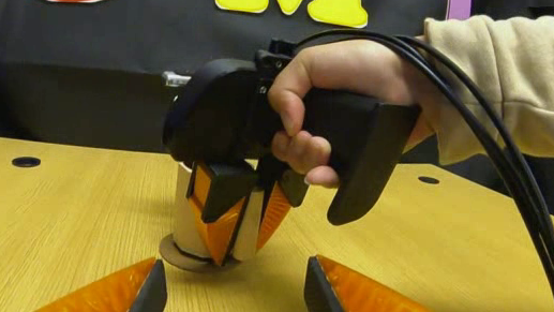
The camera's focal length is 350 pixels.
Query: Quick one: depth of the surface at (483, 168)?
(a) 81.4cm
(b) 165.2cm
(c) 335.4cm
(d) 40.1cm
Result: (a)
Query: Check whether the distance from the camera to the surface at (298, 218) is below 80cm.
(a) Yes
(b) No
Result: (a)
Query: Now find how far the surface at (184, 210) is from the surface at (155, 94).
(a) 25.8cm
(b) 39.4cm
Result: (b)
